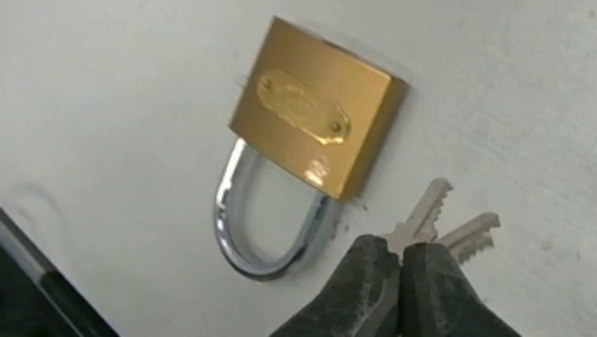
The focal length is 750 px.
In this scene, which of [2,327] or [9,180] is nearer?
[2,327]

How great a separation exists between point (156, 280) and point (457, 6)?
0.623 feet

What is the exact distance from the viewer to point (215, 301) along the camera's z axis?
0.335 meters

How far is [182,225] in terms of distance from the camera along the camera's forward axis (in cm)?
35.4

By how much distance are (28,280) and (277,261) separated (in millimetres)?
176

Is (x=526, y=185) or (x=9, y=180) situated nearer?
(x=526, y=185)

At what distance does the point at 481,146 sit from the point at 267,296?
4.50 inches

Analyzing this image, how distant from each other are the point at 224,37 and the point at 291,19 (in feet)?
0.131

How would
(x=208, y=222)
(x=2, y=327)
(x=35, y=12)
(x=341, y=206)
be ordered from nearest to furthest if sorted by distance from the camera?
(x=341, y=206), (x=208, y=222), (x=2, y=327), (x=35, y=12)

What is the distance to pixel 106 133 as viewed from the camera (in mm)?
397

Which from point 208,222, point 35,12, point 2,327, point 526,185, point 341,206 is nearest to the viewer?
point 526,185

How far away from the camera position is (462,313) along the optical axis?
0.324 feet

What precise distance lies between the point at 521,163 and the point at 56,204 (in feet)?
0.875

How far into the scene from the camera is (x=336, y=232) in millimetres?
295

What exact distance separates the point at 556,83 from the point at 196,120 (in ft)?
0.568

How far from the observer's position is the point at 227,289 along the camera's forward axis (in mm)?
332

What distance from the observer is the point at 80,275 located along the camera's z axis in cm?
40.0

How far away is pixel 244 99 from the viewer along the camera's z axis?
312 mm

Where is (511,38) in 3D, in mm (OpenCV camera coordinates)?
(73, -45, 251)

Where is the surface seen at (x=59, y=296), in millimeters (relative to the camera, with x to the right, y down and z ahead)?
(-119, 65, 404)

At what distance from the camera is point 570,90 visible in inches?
9.27

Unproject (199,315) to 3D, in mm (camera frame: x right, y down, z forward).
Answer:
(-42, 65, 341)

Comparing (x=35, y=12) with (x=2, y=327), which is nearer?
(x=2, y=327)
